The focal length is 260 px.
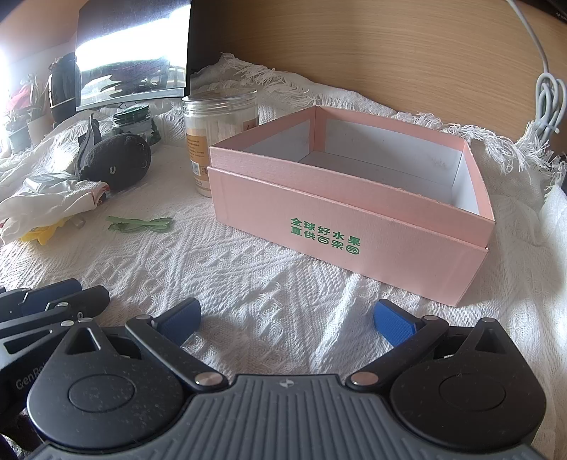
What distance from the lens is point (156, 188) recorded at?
0.934 ft

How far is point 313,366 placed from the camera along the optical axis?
12.4cm

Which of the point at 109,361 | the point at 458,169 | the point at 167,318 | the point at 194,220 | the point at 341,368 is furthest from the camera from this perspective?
the point at 458,169

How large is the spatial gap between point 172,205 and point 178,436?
0.812 feet

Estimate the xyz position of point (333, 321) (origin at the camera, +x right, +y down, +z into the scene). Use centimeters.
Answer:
(2.7, 4.8, 14.7)

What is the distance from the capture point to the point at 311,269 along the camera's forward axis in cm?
18.3

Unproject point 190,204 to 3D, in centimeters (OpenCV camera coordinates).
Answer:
(-9.7, -3.5, 25.2)

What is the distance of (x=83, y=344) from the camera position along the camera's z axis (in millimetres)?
65

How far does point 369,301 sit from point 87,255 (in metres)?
0.236

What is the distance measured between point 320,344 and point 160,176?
29.1 cm

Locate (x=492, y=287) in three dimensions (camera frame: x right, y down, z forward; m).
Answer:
(0.154, 0.036, 0.151)

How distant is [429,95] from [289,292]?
32.7cm

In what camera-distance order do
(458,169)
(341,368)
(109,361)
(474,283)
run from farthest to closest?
(458,169), (474,283), (341,368), (109,361)

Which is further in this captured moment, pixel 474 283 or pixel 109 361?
pixel 474 283

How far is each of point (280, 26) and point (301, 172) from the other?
37.1cm

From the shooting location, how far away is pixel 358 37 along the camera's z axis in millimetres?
293

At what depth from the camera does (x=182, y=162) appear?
13.47 inches

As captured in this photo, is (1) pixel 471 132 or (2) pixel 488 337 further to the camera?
(1) pixel 471 132

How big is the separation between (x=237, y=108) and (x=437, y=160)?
23.3 cm

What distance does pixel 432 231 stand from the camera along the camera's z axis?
131mm

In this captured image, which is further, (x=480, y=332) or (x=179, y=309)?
(x=179, y=309)

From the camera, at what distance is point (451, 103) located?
272 millimetres

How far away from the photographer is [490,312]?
136mm
